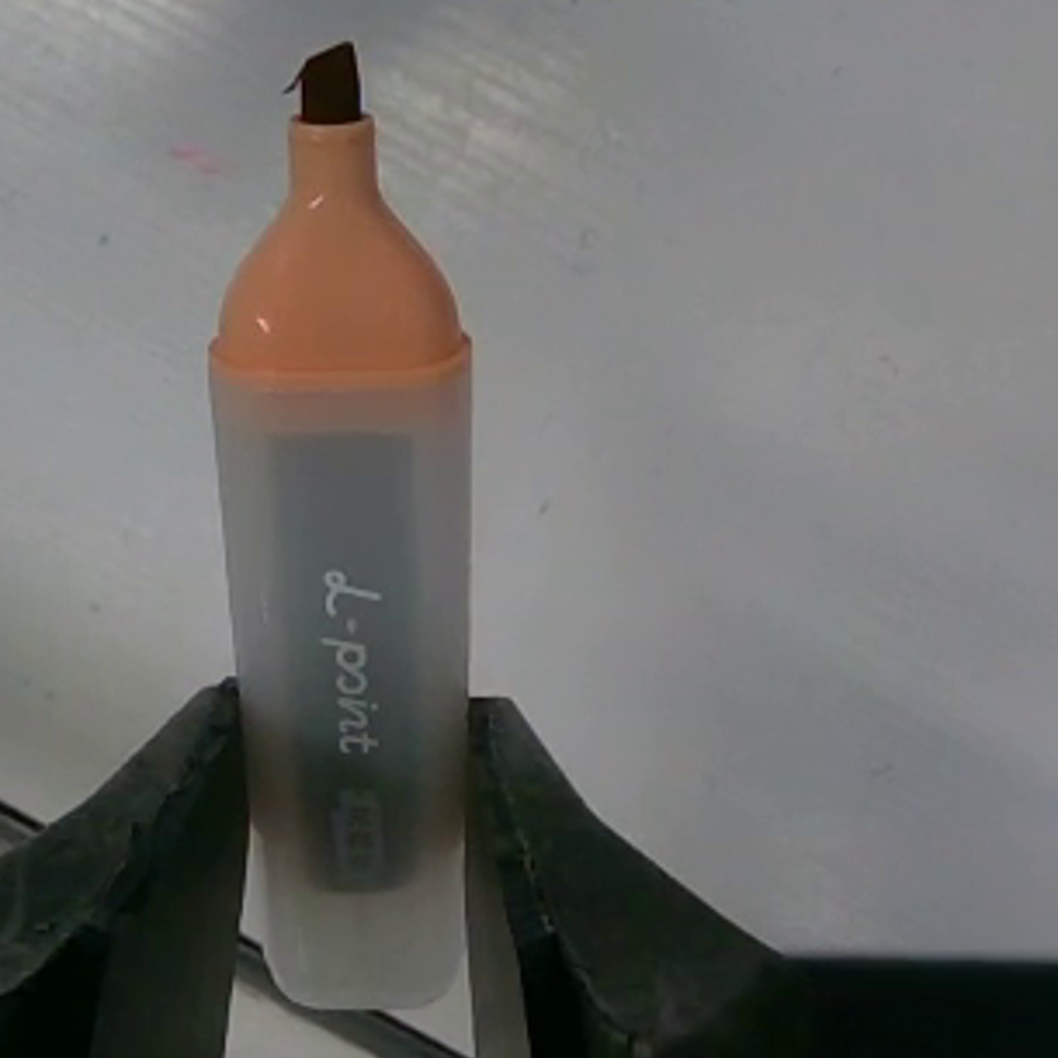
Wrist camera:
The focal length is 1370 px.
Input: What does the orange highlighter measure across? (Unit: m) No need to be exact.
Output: My estimate is 0.02 m.
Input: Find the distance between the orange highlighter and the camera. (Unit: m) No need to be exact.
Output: The camera is 0.12 m from the orange highlighter.
